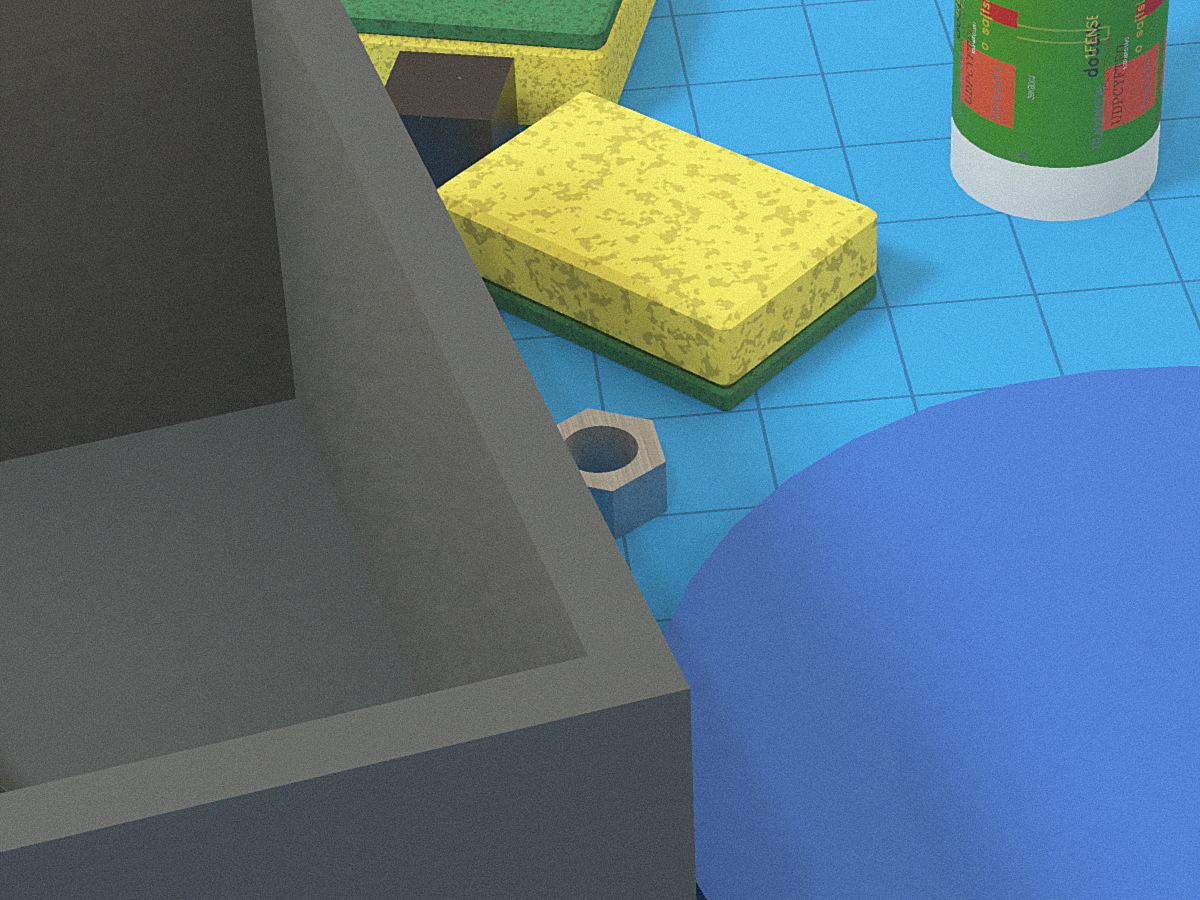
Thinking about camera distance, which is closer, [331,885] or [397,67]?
[331,885]

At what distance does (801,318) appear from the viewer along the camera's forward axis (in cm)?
79.0

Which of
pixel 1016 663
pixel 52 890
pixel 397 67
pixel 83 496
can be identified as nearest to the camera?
pixel 52 890

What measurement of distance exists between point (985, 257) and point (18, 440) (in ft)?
0.748

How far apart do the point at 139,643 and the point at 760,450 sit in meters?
0.143

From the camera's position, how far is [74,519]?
756mm

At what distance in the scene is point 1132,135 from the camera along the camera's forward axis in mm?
829

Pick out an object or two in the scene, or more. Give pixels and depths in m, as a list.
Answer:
- nut (619, 466): 0.763 m

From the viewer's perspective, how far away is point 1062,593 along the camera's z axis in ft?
2.371

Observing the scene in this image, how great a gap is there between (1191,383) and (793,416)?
87mm

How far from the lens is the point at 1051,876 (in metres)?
0.659

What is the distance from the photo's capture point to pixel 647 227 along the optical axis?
797 mm

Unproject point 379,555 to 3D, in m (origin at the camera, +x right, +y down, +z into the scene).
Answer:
(-0.045, 0.021, 0.717)

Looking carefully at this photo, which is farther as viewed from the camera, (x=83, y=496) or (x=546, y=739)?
(x=83, y=496)

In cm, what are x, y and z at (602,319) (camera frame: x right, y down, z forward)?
(0.1, -2.9, 79.3)

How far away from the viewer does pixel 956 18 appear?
82.8 cm

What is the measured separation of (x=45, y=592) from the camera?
29.01 inches

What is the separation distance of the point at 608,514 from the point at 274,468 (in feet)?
0.252
